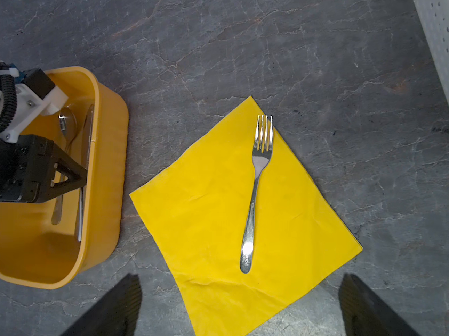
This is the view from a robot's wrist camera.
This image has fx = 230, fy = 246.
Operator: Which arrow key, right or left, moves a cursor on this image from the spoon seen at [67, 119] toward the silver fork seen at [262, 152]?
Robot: right
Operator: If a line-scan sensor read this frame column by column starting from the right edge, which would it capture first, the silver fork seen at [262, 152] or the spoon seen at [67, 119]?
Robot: the silver fork
